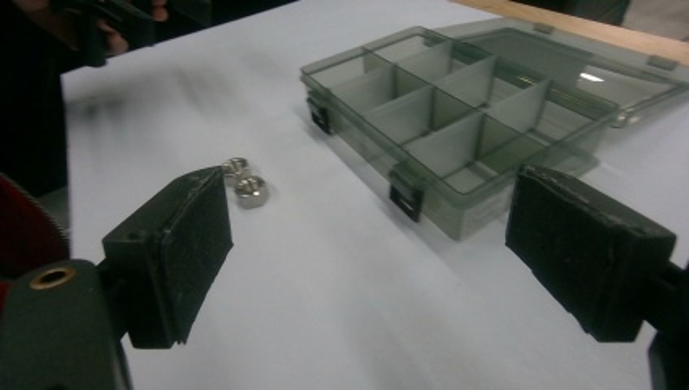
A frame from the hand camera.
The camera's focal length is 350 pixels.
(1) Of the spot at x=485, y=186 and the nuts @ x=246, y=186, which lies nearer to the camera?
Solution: The spot at x=485, y=186.
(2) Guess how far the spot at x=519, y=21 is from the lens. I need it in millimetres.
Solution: 392 millimetres.
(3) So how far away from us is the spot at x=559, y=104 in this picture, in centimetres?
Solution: 25.0 centimetres.
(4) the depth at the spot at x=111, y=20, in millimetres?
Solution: 264 millimetres.
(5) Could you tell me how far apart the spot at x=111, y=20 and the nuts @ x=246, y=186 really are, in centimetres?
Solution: 16.5 centimetres.
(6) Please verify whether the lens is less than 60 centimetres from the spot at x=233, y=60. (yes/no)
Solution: Yes.
